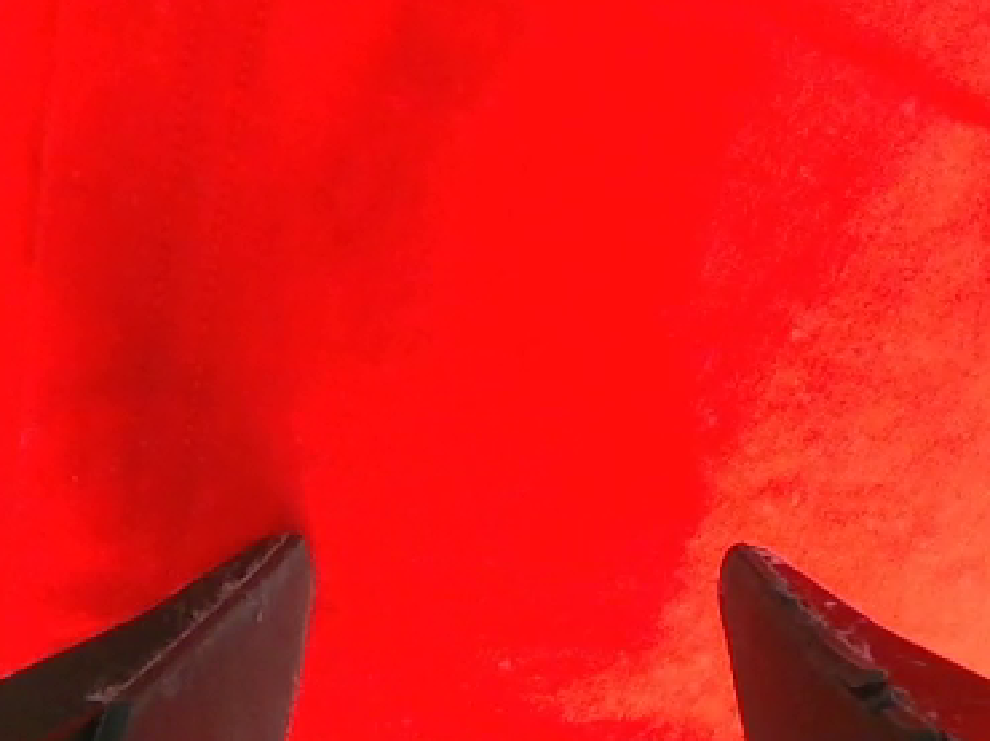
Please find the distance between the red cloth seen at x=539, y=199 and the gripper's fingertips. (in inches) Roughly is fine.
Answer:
The fingertips are 2 inches from the red cloth.
